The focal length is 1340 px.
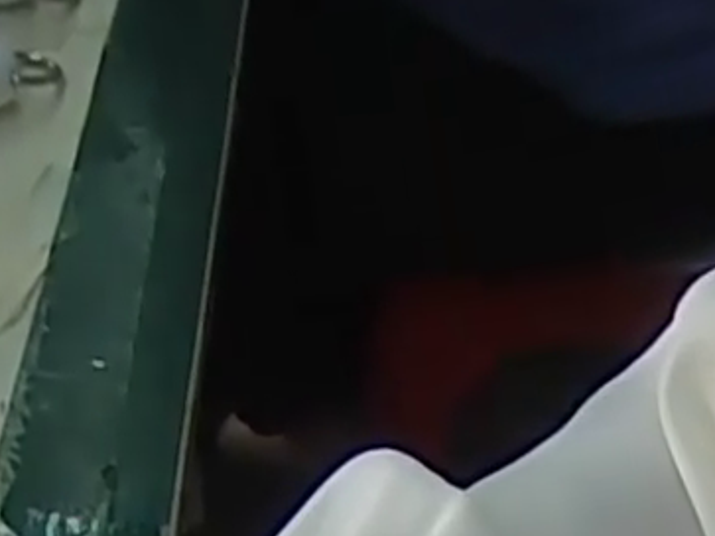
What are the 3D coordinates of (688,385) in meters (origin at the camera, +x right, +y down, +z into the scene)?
(0.080, 0.029, 0.336)

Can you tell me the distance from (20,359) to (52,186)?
7.6 cm

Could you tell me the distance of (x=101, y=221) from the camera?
44.5 cm

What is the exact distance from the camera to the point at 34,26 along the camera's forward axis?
19.95 inches

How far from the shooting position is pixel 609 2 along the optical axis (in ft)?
2.022

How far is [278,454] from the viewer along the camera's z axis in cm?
108.5

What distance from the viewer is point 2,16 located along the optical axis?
504 millimetres

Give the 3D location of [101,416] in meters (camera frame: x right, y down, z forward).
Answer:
(-0.076, 0.044, 0.391)

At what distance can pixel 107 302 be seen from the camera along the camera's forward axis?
16.52 inches

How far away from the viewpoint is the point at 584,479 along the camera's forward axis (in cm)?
33.3

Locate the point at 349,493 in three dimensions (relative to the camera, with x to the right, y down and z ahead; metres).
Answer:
(-0.002, 0.056, 0.331)

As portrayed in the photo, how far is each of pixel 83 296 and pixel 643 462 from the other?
181mm

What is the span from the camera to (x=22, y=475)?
14.63 inches

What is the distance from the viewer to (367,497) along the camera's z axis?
0.327m
